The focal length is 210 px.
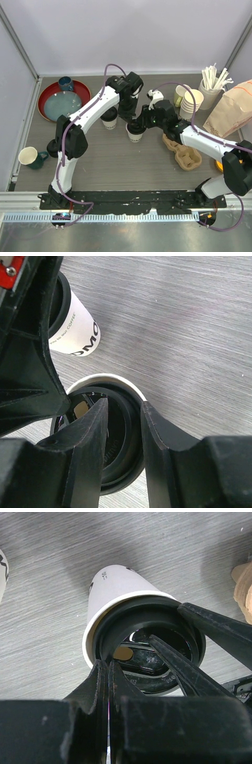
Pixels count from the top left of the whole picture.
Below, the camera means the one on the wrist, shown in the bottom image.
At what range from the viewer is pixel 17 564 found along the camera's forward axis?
21.3cm

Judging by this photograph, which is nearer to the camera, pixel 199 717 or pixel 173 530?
pixel 199 717

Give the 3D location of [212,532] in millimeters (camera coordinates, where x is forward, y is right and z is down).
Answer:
(242, 99, -121)

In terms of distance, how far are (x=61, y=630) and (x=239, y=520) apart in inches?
9.85

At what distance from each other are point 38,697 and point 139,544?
0.285 m

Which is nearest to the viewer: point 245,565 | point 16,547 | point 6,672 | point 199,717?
point 199,717

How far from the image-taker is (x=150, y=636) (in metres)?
0.140

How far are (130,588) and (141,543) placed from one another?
106mm

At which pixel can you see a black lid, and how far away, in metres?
(118, 617), 0.146 metres

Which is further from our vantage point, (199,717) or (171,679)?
(171,679)

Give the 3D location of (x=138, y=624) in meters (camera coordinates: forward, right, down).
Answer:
(0.137, 0.008, -0.009)

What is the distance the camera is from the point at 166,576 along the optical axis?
0.858ft

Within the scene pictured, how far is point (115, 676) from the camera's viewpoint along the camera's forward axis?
0.356 ft

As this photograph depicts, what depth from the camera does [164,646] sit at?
0.130 meters

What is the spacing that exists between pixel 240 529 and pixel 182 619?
0.583 feet

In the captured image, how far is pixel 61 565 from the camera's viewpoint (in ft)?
0.738

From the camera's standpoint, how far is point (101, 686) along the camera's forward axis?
94mm

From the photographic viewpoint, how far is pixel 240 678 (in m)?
0.428
